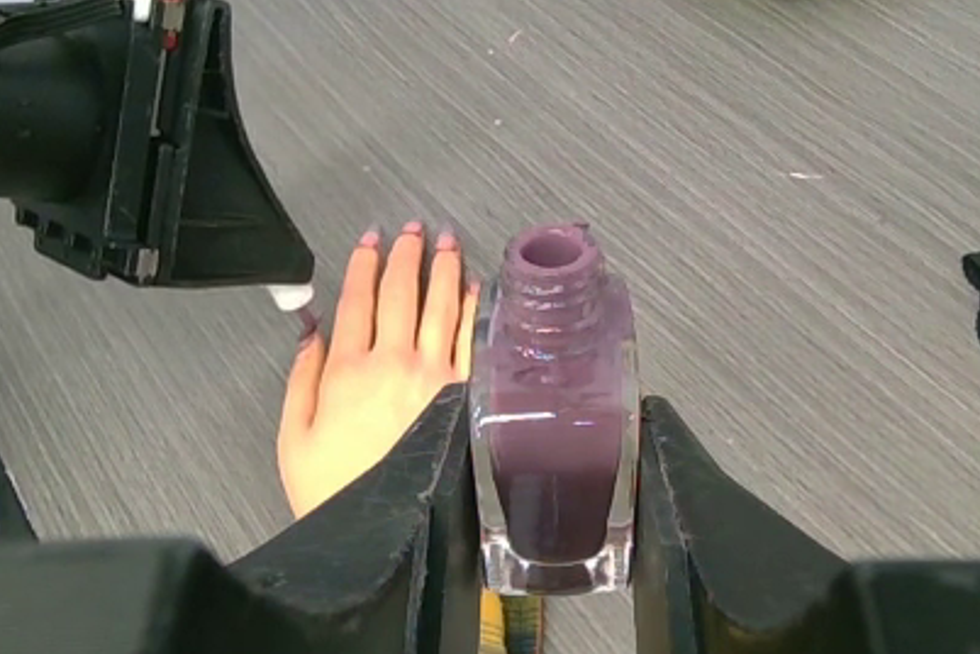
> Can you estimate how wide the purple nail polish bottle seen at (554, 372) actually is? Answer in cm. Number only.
2.0
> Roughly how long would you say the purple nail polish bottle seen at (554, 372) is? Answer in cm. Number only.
4.8
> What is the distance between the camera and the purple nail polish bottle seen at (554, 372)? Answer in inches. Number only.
4.4
